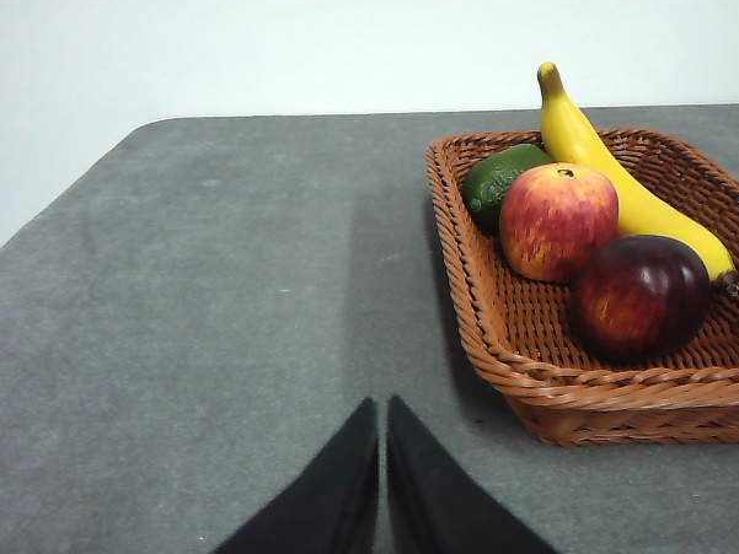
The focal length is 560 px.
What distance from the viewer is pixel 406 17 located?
646mm

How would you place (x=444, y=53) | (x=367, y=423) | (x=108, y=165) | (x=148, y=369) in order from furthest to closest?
(x=444, y=53) → (x=108, y=165) → (x=148, y=369) → (x=367, y=423)

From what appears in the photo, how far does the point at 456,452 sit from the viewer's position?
0.255m

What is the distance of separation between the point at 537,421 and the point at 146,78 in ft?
2.074

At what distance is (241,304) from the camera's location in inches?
14.11

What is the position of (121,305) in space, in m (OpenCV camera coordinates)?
(-0.158, 0.018, 0.361)

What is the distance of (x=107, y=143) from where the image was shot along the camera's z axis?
0.723 metres

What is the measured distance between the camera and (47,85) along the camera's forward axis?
686 millimetres

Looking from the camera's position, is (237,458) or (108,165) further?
(108,165)

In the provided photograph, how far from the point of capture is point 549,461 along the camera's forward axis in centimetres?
25.0

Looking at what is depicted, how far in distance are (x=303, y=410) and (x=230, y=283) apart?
0.133 meters

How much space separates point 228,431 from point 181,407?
0.106 ft

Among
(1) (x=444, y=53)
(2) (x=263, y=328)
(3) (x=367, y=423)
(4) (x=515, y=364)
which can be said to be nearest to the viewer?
(3) (x=367, y=423)

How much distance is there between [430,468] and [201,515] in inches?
6.99

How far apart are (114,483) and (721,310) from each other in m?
0.327

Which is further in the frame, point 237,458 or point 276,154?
point 276,154

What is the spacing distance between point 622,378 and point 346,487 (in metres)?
0.155

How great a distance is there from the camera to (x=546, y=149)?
1.365 ft

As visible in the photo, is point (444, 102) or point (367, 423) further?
point (444, 102)

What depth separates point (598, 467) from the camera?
0.247m

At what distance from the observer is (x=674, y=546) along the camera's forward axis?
21.5cm

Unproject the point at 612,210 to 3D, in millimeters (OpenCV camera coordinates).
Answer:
(142, -39, 323)

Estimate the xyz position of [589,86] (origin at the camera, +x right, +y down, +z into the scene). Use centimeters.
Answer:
(27.3, -23.6, 69.0)
